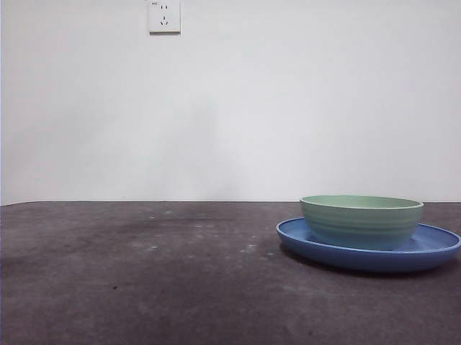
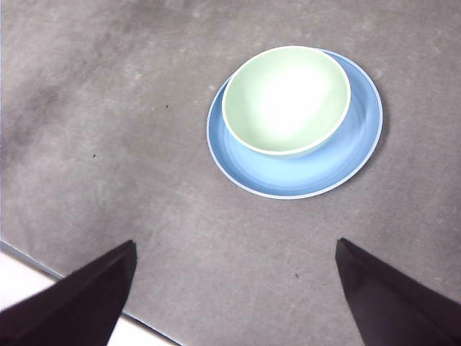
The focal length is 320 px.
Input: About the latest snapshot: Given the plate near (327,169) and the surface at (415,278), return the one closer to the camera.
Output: surface at (415,278)
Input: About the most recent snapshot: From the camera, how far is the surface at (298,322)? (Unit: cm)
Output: 31.6
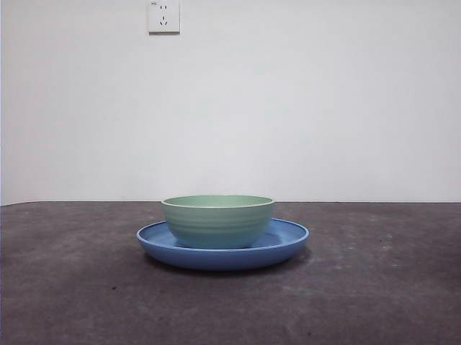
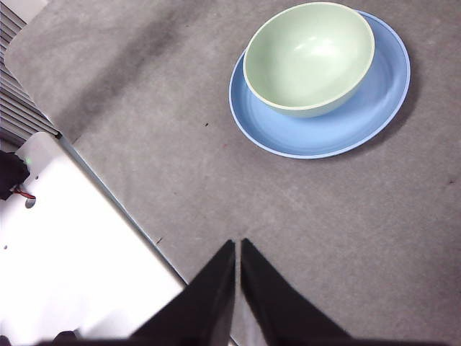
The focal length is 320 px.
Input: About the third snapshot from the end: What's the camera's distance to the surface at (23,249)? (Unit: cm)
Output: 42.2
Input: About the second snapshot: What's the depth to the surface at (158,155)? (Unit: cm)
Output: 42.9
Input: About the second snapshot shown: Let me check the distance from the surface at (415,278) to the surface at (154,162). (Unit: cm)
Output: 32.1
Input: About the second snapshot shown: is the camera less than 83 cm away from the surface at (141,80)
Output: yes
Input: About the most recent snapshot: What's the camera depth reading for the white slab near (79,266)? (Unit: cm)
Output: 40.6
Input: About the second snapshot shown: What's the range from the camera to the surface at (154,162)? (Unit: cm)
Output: 42.6
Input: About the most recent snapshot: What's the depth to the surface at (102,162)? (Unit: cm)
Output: 45.6
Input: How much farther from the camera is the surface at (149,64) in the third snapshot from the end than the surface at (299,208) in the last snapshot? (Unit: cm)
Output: 15.0
